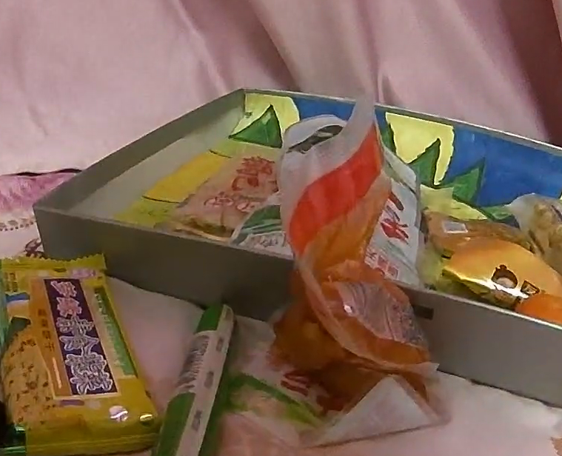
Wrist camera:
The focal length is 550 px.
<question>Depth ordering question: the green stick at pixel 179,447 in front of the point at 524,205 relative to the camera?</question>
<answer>yes</answer>
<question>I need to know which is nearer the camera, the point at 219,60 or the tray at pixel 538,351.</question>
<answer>the tray at pixel 538,351</answer>
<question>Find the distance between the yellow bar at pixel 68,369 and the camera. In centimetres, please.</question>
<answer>17.3 cm</answer>
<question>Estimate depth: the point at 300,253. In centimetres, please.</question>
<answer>13.7 cm</answer>
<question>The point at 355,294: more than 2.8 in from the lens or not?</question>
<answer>yes</answer>
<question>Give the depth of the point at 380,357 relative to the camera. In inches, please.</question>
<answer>6.3 in</answer>
